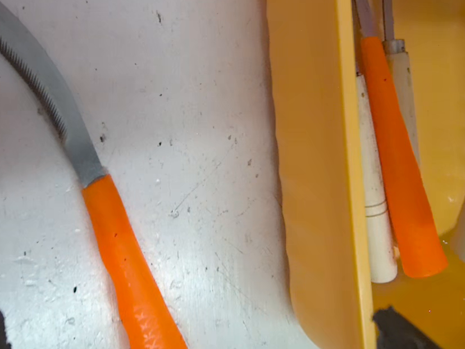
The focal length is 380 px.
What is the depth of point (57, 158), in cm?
17.3
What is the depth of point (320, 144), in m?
0.180
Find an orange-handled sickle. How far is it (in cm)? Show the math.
Location: (150, 311)
Edges: (124, 329), (170, 314)
Apparent size = √((170 - 124)² + (329 - 314)²) = 48 px
Real size ≈ 2.3 cm
Depth = focal length × real size / apparent size = 380 × 2.3 / 48 = 18.2 cm
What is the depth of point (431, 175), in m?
0.304
